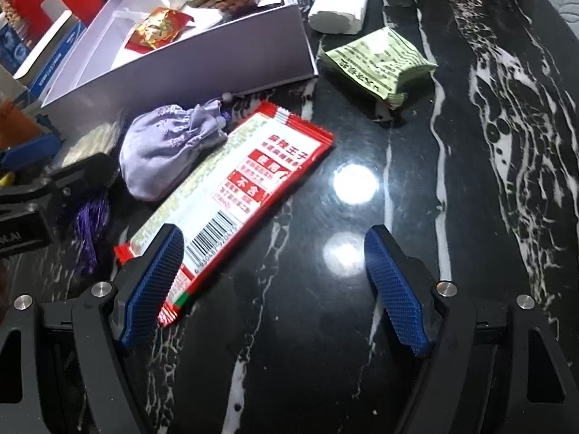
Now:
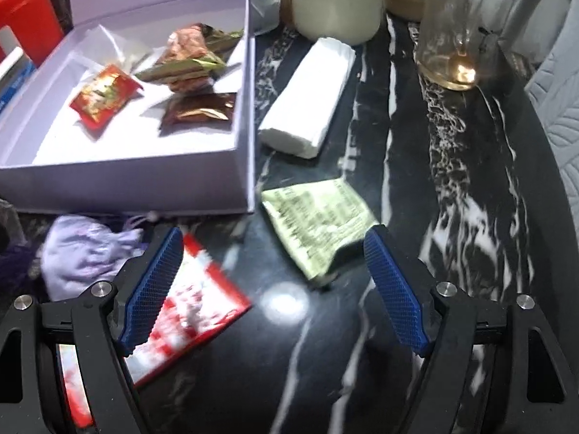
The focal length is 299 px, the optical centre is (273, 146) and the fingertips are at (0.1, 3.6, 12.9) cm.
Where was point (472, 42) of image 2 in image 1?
out of view
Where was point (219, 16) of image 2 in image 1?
out of view
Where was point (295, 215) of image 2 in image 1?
[356, 63]
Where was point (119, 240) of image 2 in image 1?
[201, 109]
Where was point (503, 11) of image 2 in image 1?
out of view
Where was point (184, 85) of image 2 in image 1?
[233, 1]
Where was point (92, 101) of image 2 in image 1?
[148, 34]
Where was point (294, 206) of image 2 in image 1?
[353, 56]
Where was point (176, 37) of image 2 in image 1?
out of view
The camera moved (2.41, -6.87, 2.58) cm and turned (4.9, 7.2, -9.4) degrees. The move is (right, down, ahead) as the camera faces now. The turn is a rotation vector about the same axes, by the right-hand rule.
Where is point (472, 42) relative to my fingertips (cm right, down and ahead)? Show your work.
In image 1: out of view, so can't triangulate
Estimated depth: about 20.2 cm
Right of the camera: about 16.9 cm
Down from the camera: about -8.8 cm
From the fingertips = (right, down, depth) - fingertips = (16.9, -8.8, 20.2) - (0.1, 3.6, 12.9) = (16.8, -12.4, 7.3) cm
Would closing now pinch that exact spot? no
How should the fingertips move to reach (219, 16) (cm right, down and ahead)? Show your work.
In image 1: out of view, so can't triangulate
Estimated depth: about 30.0 cm
Right of the camera: about -6.0 cm
Down from the camera: about -14.2 cm
From the fingertips = (right, down, depth) - fingertips = (-6.0, -14.2, 30.0) - (0.1, 3.6, 12.9) = (-6.1, -17.8, 17.1) cm
Would closing now pinch that exact spot? no
